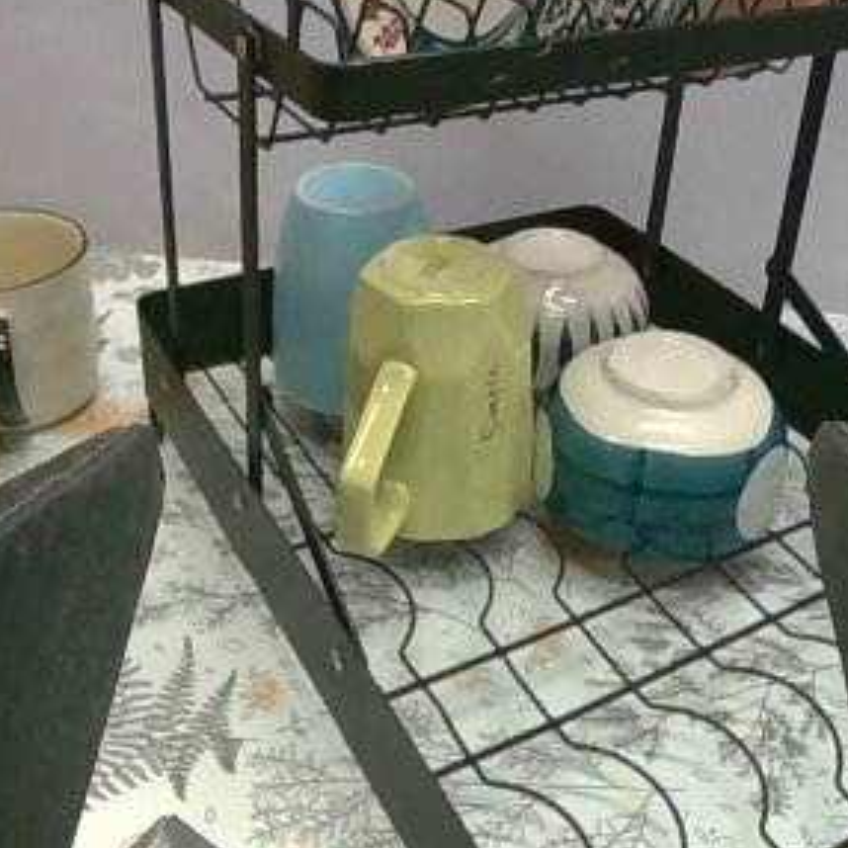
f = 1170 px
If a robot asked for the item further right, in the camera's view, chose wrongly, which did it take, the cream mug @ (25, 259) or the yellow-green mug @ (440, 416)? the cream mug
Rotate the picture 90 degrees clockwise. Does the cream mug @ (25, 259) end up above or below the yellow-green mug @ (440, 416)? above
